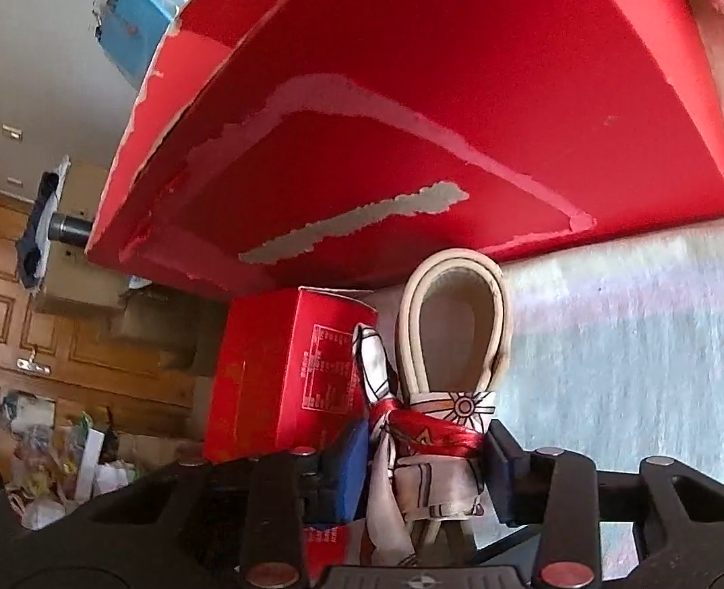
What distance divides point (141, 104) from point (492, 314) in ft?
0.89

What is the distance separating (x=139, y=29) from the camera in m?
0.80

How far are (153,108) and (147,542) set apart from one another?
1.007ft

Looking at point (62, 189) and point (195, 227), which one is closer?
point (195, 227)

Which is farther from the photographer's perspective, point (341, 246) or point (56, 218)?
point (56, 218)

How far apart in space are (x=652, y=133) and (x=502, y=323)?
0.07 metres

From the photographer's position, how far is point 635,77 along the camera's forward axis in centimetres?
8.0

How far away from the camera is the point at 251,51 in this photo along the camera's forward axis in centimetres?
9.1

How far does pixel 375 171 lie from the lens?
132mm

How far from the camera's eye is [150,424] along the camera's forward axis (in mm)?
2433

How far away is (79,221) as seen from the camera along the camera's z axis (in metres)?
0.92

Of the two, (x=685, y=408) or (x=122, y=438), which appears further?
(x=122, y=438)

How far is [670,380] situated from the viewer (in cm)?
12.4

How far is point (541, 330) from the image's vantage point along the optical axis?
0.17 meters

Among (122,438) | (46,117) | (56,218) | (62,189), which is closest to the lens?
(56,218)

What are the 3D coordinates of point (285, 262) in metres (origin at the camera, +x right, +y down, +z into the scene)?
(-0.033, -0.014, 0.216)

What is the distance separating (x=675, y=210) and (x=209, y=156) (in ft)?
0.44

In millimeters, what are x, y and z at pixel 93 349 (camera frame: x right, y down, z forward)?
(-1391, 268, 2314)

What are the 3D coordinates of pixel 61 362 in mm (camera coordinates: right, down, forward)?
(-1534, 329, 2205)

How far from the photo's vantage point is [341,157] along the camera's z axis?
12.8 centimetres

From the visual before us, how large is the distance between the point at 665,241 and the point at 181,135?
14.1 centimetres

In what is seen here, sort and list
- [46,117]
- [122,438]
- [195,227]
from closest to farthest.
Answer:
[195,227], [46,117], [122,438]

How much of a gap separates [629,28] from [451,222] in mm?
92
